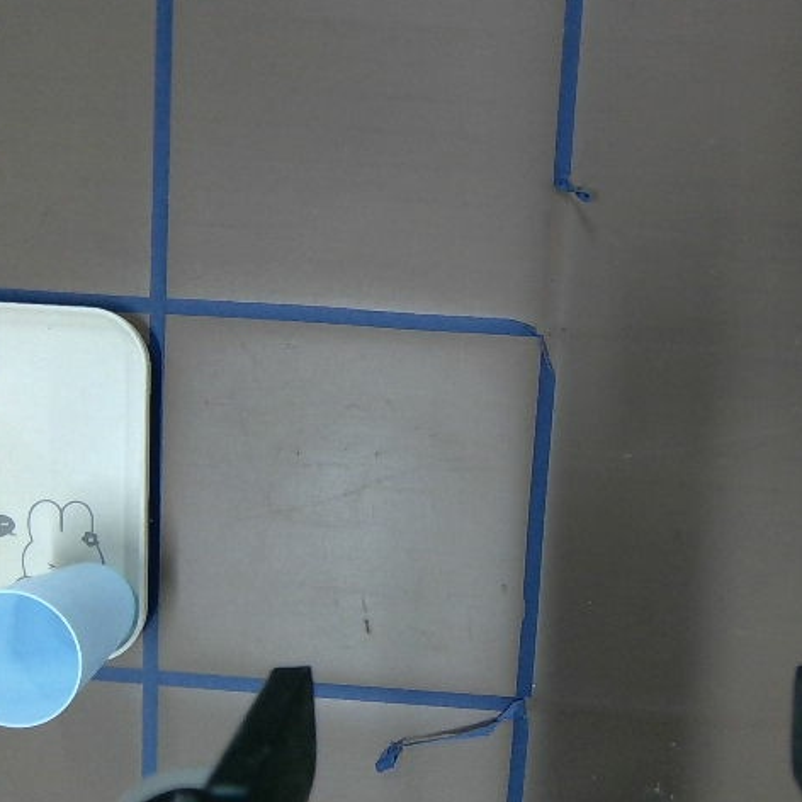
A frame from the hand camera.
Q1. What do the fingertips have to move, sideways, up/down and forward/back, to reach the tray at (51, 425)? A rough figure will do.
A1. Left 29 cm, then up 0 cm, then forward 33 cm

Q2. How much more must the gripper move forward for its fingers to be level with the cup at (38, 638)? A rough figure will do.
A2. 30 cm

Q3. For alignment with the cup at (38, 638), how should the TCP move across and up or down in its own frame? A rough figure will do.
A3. Left 30 cm, then down 12 cm

